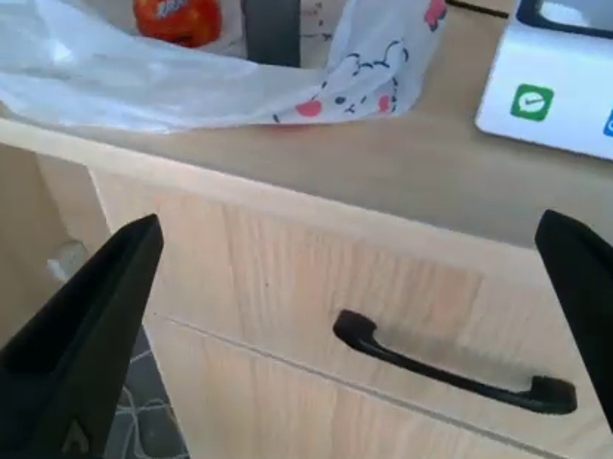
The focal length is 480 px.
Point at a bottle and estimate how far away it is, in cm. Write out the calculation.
Location: (176, 6)
Edges: (135, 14), (220, 14)
Span in pixels = 220 - 135 = 85 px
True span ≈ 6.1 cm
Depth = focal length * true span / span in pixels = 480 * 6.1 / 85 = 34.4 cm
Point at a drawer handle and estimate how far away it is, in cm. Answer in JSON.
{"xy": [547, 397], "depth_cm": 26.8}
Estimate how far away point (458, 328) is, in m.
0.28
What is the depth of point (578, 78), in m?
0.24
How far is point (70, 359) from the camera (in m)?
0.07
